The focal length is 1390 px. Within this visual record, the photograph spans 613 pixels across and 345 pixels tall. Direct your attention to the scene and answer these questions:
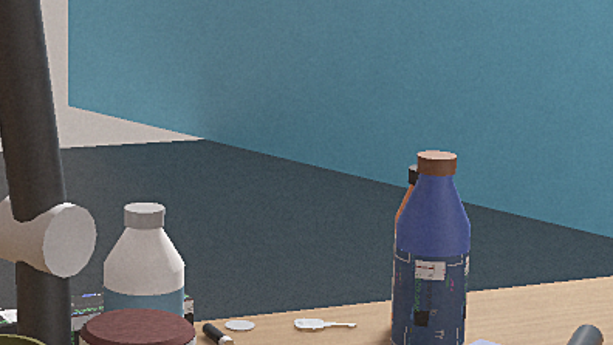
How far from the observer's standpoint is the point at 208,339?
1178 millimetres

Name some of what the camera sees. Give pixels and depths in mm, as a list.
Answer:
- bottle [431, 279]: 1069 mm

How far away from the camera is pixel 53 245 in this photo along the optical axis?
95.3 cm

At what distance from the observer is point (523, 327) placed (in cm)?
124.2

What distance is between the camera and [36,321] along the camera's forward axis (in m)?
0.977
